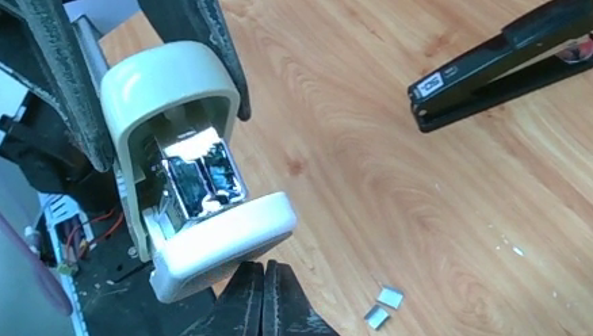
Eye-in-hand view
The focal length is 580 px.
Question: Need to know how much deeper the spot at (30, 309) is than the spot at (61, 61). No need to be exact.
Answer: The front-to-back separation from the spot at (61, 61) back to the spot at (30, 309) is 416 millimeters.

Question: For this image, is the camera closer to the spot at (137, 87) or not, when compared with the spot at (515, 236)? Answer yes or no.
Answer: Yes.

Question: I'd like the distance from the camera to the spot at (256, 111). No need to be exact.
Answer: In this image, the depth of the spot at (256, 111) is roughly 573 millimeters.

Question: what is distance of the spot at (344, 48) to the camera
No need to be exact.
Answer: From where the picture was taken, the spot at (344, 48) is about 576 millimeters away.

Question: Give me the direct distance from the spot at (344, 48) to the spot at (515, 236). No need to be exact.
Answer: The 3D distance between the spot at (344, 48) and the spot at (515, 236) comes to 251 millimeters.

Question: Determine the distance from the spot at (30, 309) to the spot at (61, 61). No need to be exact.
Answer: The actual distance between the spot at (30, 309) and the spot at (61, 61) is close to 491 millimeters.

Question: Is the spot at (96, 313) nearer than 400 millimeters to the camera or not? Answer yes or no.
Answer: No.

Question: What distance separates the spot at (96, 313) from the spot at (256, 111)? No need to be exact.
Answer: The spot at (256, 111) lies at a distance from the spot at (96, 313) of about 242 millimeters.

